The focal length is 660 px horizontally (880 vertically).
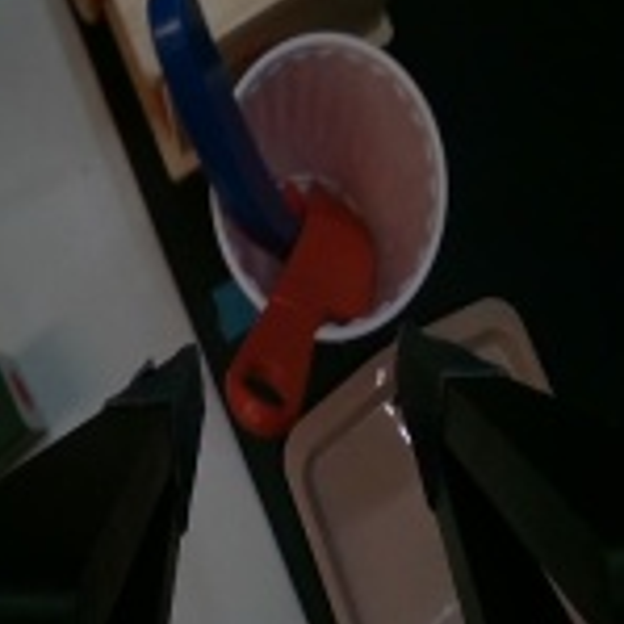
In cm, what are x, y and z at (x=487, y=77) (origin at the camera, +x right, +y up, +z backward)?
(10.7, 10.7, -40.4)

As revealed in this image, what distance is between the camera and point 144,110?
14.28 inches

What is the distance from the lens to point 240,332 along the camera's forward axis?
368 mm

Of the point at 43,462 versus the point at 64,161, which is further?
the point at 64,161

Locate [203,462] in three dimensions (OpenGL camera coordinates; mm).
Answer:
(-60, -62, -356)

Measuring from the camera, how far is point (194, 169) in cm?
37.2

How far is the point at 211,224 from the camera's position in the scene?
37.2cm

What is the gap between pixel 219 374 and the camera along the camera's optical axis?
1.198 feet

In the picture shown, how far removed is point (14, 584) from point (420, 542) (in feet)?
1.060

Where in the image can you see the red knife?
(299, 316)

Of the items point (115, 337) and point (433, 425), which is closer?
point (433, 425)

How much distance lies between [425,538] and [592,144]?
207 millimetres

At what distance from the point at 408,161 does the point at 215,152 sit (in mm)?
97

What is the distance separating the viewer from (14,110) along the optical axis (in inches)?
13.86

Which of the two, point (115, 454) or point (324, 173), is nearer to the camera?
point (115, 454)

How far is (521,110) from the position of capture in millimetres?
405

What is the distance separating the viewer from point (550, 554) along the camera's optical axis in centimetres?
8.5

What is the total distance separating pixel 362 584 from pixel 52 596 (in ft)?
1.025
